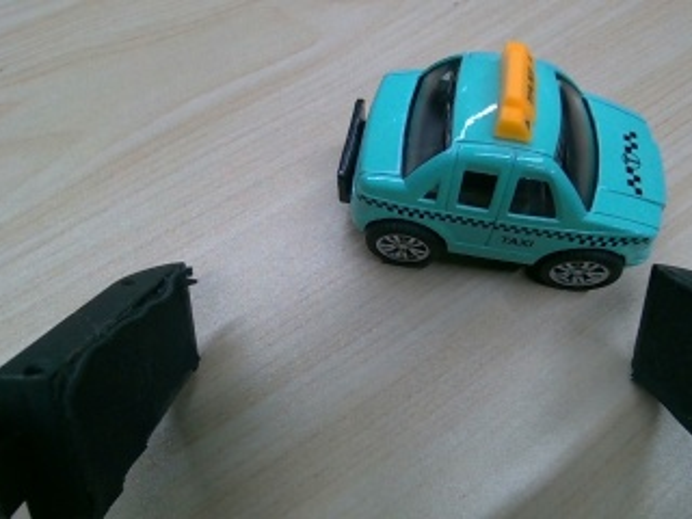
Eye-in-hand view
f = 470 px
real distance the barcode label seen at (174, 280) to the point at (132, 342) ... Not visible.
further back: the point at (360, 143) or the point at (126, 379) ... The point at (360, 143).
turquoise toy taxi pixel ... (502, 171)
